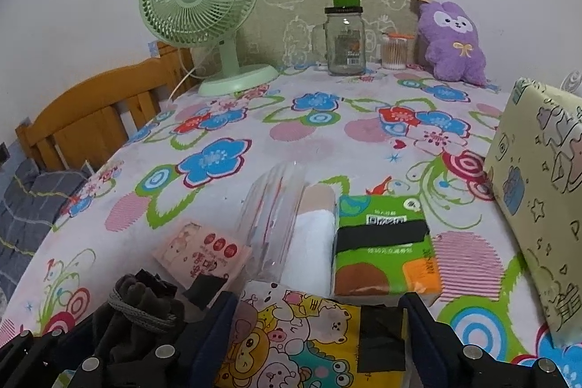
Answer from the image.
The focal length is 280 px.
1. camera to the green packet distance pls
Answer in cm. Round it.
13 cm.
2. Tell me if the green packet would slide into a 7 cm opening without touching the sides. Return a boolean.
True
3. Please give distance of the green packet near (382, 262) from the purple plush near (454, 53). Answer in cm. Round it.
50 cm.
